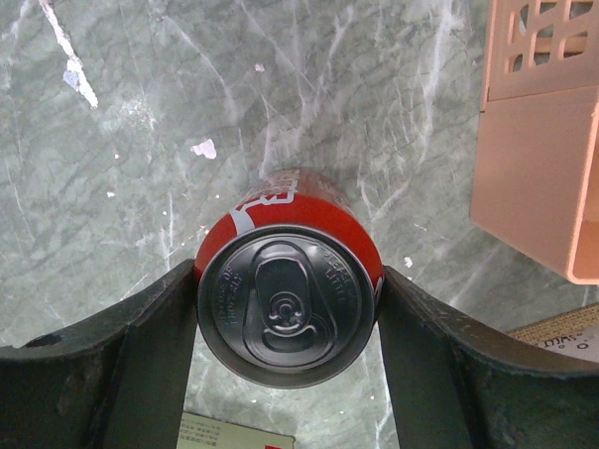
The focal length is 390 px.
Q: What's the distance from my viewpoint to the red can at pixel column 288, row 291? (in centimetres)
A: Approximately 11.7 centimetres.
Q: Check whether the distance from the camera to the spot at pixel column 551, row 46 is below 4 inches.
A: no
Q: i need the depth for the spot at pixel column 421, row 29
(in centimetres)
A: It's 20.2 centimetres away.
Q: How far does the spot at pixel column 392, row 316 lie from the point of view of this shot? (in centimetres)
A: 12.1 centimetres or so.
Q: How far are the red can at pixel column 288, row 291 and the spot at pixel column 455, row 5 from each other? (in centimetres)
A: ~17.8 centimetres
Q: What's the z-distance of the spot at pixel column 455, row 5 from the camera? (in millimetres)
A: Maybe 199 millimetres.
